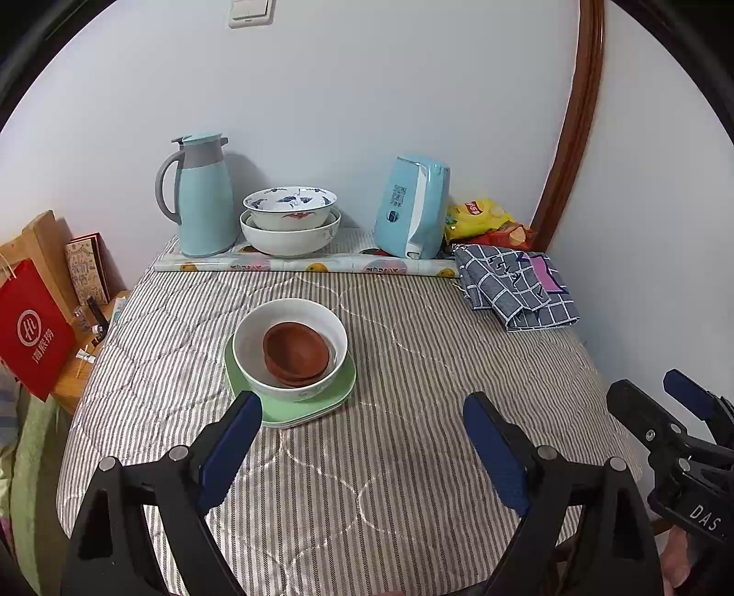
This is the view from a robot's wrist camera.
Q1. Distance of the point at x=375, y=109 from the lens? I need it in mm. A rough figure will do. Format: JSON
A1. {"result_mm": 475}

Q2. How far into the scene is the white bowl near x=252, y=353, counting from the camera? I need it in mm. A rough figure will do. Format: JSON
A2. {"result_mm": 291}

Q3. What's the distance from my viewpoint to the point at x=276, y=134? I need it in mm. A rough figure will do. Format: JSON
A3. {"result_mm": 482}

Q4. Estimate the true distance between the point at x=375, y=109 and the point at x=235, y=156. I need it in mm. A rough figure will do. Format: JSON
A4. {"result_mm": 317}

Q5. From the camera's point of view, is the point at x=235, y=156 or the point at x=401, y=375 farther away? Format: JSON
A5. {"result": "point at x=235, y=156"}

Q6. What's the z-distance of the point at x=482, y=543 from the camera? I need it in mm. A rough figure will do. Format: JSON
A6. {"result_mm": 212}

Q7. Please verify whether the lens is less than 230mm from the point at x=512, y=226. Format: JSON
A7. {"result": false}

